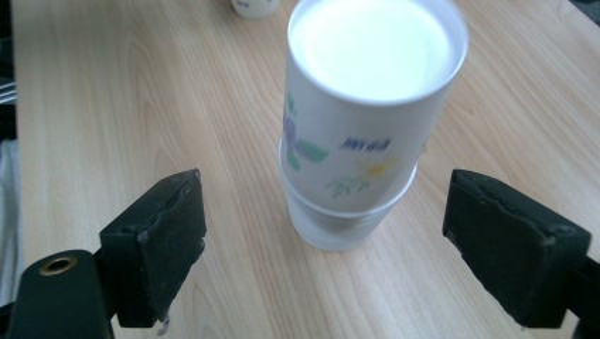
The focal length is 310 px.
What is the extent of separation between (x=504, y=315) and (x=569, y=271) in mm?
203

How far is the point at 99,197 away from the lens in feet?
0.88

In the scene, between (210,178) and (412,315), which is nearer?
(412,315)

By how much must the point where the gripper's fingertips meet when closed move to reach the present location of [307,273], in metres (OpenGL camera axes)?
(-0.002, -0.074, -0.124)

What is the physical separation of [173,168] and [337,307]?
0.595ft

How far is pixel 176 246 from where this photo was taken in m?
0.08

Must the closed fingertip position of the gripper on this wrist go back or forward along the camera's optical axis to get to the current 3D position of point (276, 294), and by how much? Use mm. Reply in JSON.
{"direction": "forward", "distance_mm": 119}

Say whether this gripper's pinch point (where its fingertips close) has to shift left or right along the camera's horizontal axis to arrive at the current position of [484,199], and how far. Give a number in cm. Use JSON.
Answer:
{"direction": "right", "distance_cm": 3.7}

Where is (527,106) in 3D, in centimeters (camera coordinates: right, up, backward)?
(21.8, 6.0, -29.1)

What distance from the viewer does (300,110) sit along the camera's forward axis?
0.11 meters

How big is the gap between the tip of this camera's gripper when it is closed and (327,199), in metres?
0.03

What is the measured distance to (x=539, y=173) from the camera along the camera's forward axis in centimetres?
26.4

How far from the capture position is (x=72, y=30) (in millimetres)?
348

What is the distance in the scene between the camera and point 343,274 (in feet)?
0.77

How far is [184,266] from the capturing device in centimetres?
8.0

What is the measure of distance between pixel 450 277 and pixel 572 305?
0.19 metres

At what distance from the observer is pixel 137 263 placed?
0.209ft

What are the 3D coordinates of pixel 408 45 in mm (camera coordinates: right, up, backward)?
(37, 42, -103)

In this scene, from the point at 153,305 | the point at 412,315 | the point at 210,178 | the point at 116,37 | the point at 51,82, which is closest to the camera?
the point at 153,305

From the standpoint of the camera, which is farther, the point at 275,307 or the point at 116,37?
the point at 116,37

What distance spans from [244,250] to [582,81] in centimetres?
36.2

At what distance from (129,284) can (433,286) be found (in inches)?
8.82

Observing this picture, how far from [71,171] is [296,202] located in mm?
232

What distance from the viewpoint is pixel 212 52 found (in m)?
0.33

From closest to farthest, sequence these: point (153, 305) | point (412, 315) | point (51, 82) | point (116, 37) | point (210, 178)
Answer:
point (153, 305) → point (412, 315) → point (210, 178) → point (51, 82) → point (116, 37)

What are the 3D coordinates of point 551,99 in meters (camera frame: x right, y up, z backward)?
(0.243, 0.067, -0.294)
